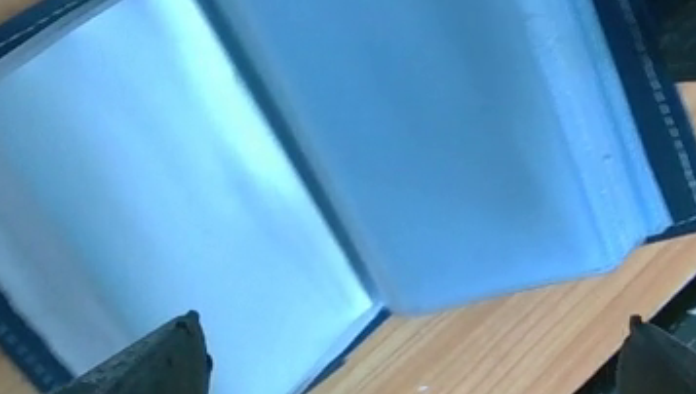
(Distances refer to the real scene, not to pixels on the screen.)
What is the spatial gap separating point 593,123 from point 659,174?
20 millimetres

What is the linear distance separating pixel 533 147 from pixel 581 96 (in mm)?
14

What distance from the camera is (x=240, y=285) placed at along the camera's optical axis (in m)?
0.184

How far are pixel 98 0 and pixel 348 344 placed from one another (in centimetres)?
9.5

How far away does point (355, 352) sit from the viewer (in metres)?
0.214

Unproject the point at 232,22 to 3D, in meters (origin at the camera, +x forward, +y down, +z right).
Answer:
(0.172, -0.035, -0.022)

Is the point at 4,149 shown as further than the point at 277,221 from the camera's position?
No

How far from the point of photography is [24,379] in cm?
18.4

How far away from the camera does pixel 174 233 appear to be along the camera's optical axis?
6.93 inches

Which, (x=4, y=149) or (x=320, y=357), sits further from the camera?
(x=320, y=357)

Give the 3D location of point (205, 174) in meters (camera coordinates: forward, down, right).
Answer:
(0.177, -0.004, -0.029)

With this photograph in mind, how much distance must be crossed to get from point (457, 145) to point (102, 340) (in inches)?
3.28

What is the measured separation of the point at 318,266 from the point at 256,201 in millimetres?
22

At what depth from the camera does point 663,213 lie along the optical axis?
171 mm

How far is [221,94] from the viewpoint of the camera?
17.5cm

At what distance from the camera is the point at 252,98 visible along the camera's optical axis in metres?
0.177

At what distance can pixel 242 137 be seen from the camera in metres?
0.178

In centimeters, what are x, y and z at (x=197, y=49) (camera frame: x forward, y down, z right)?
(17.1, -2.9, -2.9)

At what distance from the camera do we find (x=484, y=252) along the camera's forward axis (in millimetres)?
181

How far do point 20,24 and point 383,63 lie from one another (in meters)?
0.069
